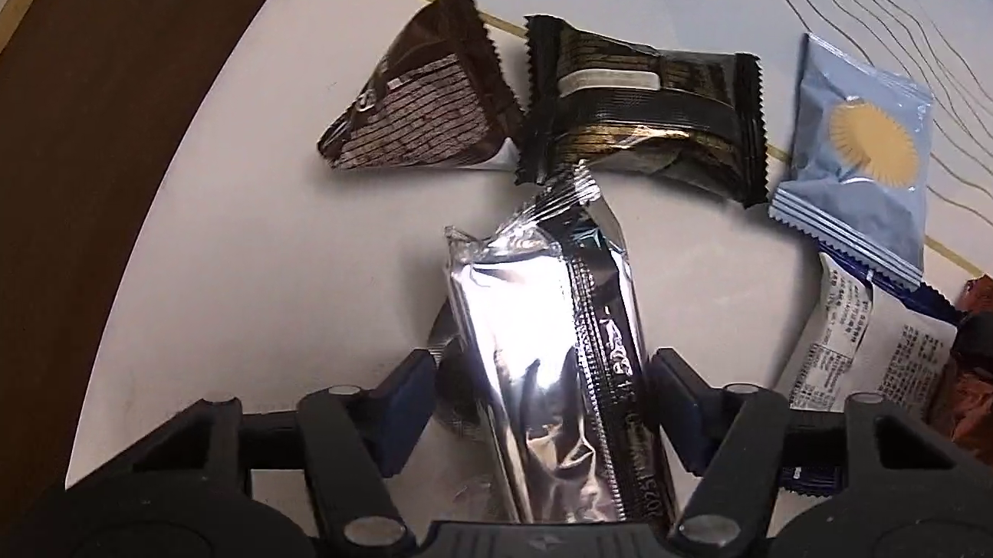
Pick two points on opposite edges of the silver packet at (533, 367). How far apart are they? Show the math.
Real span ≈ 4.1 cm
Edges: (473, 381), (642, 343)
Span in the image = sqrt((642 - 473)^2 + (381 - 343)^2) = 173 px
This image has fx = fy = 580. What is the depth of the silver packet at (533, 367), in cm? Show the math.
Depth = focal length * real span / span in the image = 580 * 4.1 / 173 = 13.7 cm
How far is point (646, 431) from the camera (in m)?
0.132
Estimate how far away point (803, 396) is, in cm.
15.6
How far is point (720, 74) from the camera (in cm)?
17.2
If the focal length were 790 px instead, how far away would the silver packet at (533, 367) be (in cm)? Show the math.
Depth = focal length * real span / span in the image = 790 * 4.1 / 173 = 18.7 cm
